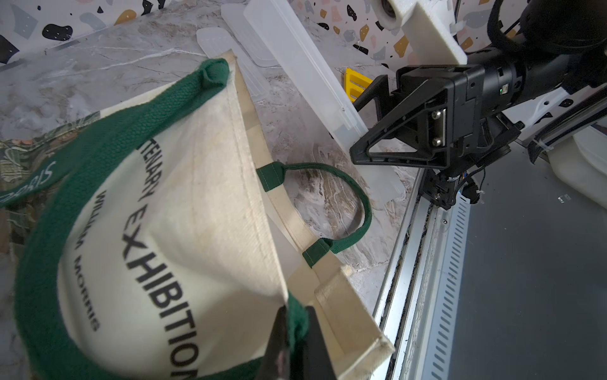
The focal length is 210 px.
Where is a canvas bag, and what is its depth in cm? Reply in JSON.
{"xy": [245, 280], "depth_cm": 9.3}
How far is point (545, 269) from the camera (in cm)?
45.5
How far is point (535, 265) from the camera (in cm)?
45.3
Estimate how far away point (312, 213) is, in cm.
37.3
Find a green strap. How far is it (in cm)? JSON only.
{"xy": [315, 255], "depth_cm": 29.7}
